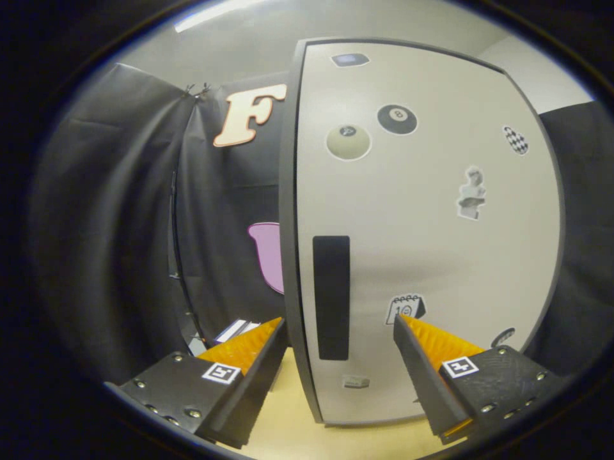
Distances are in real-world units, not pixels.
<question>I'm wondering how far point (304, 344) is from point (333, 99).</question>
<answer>Approximately 30.7 cm.</answer>
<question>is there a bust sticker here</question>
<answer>Yes.</answer>
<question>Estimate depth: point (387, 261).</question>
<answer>Approximately 17.6 cm.</answer>
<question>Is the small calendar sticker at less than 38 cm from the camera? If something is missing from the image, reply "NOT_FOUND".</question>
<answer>Yes.</answer>
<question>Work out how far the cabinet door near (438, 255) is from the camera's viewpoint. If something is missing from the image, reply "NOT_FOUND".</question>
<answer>Approximately 16.5 cm.</answer>
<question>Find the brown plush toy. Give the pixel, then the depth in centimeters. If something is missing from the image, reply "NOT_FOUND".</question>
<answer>NOT_FOUND</answer>
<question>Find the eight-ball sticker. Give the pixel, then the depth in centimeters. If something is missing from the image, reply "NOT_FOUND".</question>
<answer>(397, 119), 16.6 cm</answer>
